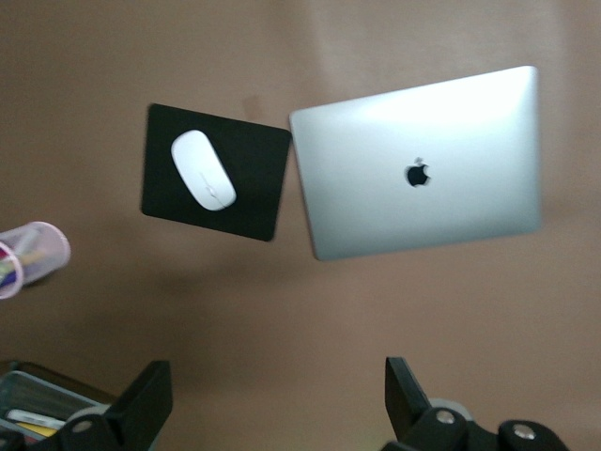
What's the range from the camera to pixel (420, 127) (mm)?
462 mm
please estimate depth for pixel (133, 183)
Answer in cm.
53.4 cm
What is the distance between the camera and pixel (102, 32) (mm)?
481 mm
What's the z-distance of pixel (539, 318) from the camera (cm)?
51.8 cm
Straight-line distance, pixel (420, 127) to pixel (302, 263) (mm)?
246 mm
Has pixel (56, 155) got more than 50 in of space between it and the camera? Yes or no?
no
